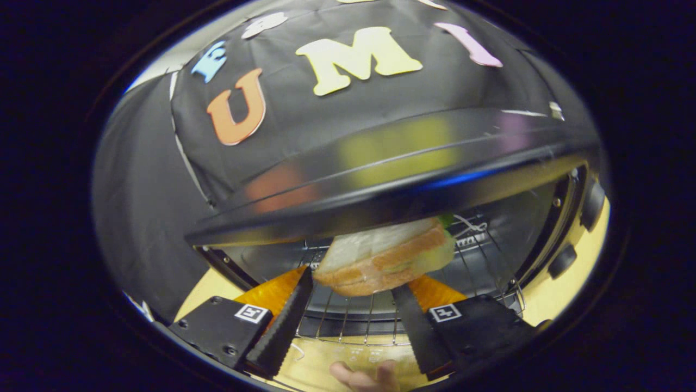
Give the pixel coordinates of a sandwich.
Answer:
(383, 256)

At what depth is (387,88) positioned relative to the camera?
37.7 centimetres

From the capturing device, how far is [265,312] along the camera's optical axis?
0.199ft

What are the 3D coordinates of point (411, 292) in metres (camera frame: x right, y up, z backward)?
(0.036, -0.067, -0.090)

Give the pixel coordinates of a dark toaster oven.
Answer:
(380, 179)

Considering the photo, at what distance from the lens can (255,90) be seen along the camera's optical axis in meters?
0.41

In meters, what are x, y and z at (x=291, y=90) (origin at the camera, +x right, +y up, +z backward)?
(-0.188, 0.380, -0.406)

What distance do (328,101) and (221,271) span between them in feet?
1.62

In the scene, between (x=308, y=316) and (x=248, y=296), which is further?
(x=308, y=316)

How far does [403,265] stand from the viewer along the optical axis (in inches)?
3.77

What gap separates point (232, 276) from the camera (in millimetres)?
112

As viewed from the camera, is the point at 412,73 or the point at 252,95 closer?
the point at 412,73

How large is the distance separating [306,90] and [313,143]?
0.20 metres

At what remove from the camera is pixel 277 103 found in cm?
42.5

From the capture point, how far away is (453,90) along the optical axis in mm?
339

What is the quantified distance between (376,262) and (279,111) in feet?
1.77

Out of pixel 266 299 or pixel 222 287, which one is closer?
pixel 266 299

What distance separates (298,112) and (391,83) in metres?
0.28

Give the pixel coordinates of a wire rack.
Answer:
(353,318)

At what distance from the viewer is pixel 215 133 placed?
0.47m
